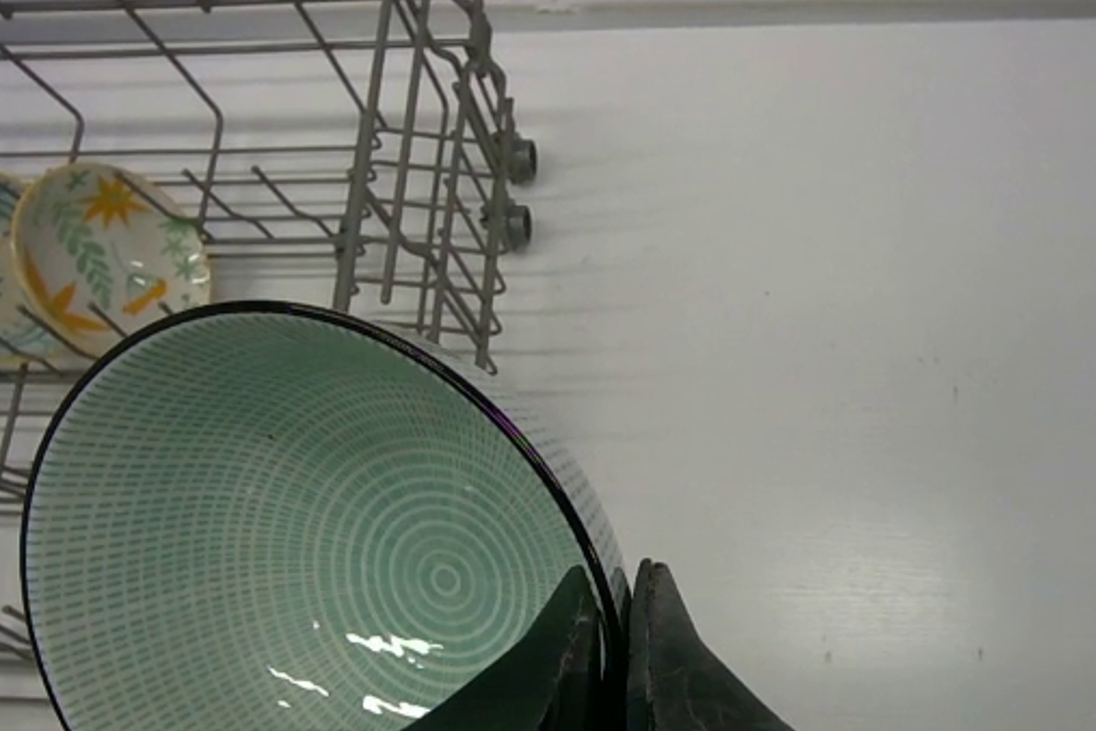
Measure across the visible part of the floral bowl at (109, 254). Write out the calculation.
Actual span ≈ 10.1 cm
Edges: (26, 286), (177, 212)
Span in the image = √((177 − 26)² + (286 − 212)²) = 168 px
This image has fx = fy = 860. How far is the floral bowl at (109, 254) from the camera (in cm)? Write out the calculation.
Depth = focal length × actual span / span in the image = 860 × 10.1 / 168 = 51.7 cm
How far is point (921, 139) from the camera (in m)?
0.596
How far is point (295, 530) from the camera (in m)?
0.175
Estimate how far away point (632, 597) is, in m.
0.122
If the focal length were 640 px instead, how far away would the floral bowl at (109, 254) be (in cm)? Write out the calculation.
Depth = focal length × actual span / span in the image = 640 × 10.1 / 168 = 38.5 cm
